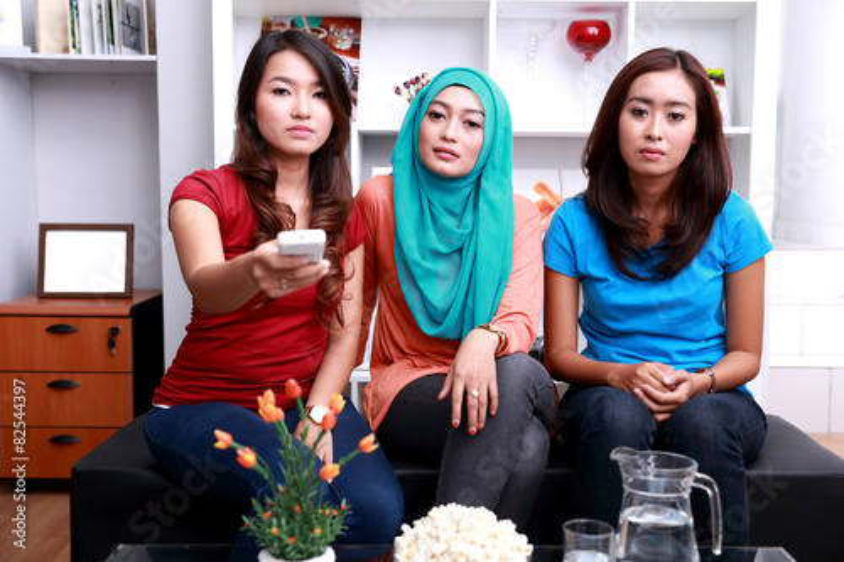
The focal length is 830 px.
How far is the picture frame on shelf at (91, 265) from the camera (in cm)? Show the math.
Endpoints: (38, 260), (133, 260)
Physical size ≈ 30.5 cm
Apparent size = 133 − 38 = 95 px
Depth = focal length × physical size ÷ apparent size = 830 × 30.5 ÷ 95 = 266.5 cm
